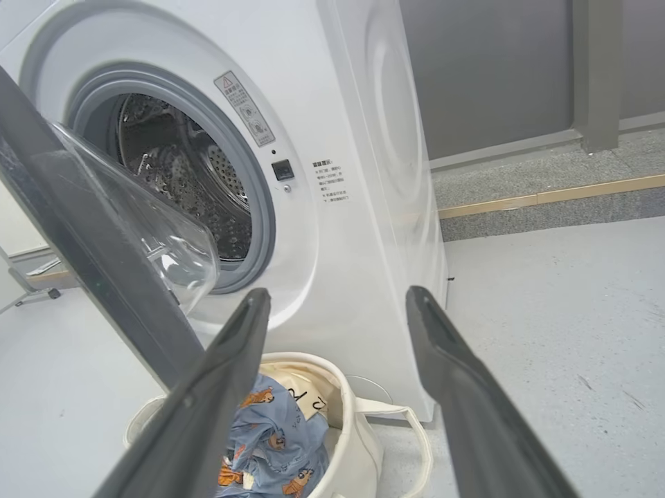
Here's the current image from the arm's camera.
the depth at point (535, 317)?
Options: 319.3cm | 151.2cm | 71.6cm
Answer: 71.6cm
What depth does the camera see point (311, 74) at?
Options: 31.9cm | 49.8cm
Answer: 31.9cm
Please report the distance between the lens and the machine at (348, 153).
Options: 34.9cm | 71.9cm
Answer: 34.9cm
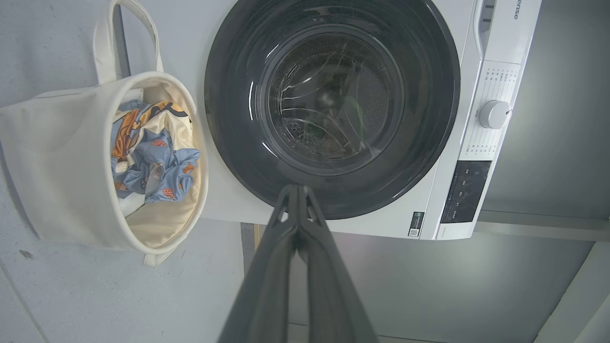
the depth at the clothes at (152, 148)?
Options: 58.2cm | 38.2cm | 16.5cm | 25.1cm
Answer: 38.2cm
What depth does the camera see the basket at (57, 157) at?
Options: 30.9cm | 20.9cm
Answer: 30.9cm
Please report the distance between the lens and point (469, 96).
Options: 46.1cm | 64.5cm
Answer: 46.1cm
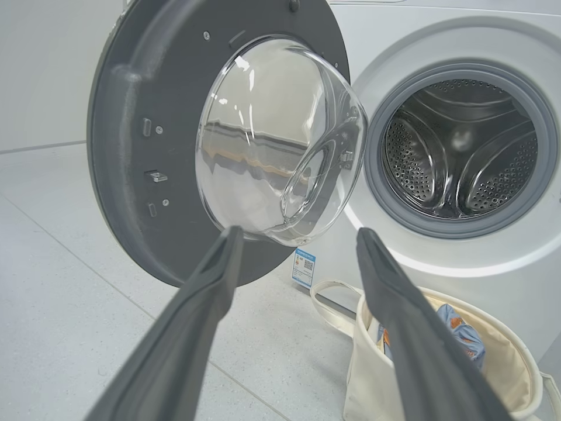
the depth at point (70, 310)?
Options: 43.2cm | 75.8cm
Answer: 75.8cm
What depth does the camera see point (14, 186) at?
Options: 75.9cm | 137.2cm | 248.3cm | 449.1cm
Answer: 137.2cm
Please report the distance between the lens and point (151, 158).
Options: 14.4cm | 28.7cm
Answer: 28.7cm
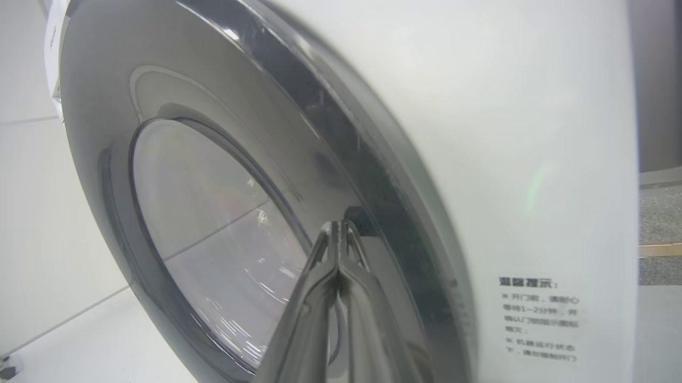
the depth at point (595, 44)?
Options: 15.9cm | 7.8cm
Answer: 7.8cm
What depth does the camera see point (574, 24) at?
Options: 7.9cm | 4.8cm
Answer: 7.9cm
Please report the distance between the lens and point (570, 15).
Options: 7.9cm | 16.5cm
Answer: 7.9cm
